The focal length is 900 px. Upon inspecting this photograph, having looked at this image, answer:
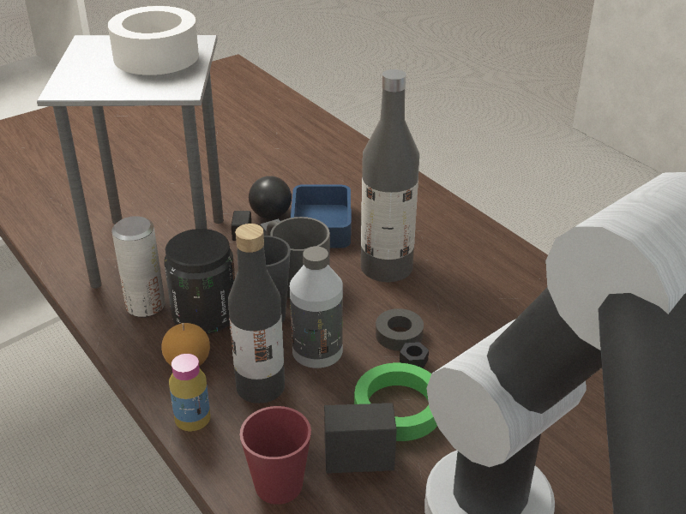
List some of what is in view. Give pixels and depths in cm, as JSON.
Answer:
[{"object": "bottle", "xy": [316, 311], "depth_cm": 107.3}, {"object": "can", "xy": [139, 265], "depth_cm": 115.1}]

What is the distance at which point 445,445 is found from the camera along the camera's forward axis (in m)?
1.02

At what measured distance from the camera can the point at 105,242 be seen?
134.8 cm

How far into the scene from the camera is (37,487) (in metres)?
1.87

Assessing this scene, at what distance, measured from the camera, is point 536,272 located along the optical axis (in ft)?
4.23

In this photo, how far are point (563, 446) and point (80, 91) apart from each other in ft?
2.34

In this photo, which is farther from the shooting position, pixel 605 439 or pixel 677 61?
pixel 677 61

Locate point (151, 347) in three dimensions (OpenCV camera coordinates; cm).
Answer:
(-24.8, 11.7, 115.8)

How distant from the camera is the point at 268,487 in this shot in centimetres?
93.7

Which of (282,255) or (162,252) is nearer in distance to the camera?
(282,255)

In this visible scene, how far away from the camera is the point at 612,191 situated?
2808 millimetres

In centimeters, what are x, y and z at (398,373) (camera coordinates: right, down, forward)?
(6.7, 14.2, 109.1)

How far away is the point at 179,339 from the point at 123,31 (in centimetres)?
39.2

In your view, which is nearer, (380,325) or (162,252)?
(380,325)

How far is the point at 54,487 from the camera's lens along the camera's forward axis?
1868 millimetres

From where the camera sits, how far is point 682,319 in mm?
587

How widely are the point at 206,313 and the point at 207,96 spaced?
318 millimetres

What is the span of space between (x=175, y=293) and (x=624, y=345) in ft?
2.23
